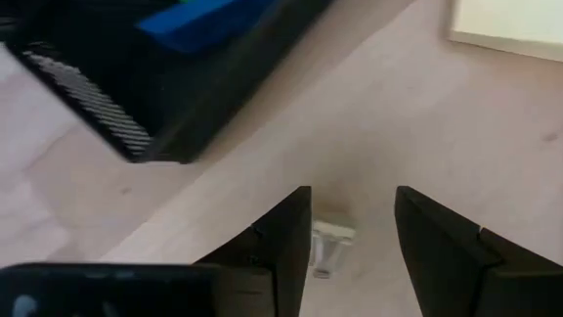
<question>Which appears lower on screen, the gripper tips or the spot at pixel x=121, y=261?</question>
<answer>The spot at pixel x=121, y=261.</answer>
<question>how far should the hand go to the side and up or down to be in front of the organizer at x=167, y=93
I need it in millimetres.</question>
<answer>Left: 67 millimeters and up: 32 millimeters.</answer>
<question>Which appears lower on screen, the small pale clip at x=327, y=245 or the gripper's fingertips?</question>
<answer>The small pale clip at x=327, y=245.</answer>
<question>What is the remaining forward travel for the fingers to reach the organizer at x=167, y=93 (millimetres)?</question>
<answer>23 millimeters.</answer>
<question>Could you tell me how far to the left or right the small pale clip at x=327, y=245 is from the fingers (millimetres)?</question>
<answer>Left: 5 millimeters.</answer>
